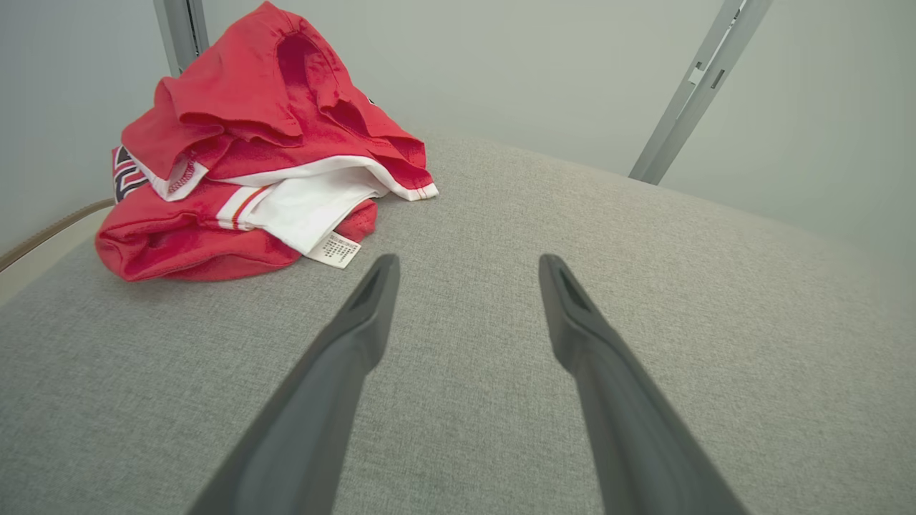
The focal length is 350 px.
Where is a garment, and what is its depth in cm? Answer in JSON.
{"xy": [251, 157], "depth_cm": 23.5}
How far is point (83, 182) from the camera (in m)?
0.503
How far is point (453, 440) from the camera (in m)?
0.180
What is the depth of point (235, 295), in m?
0.213
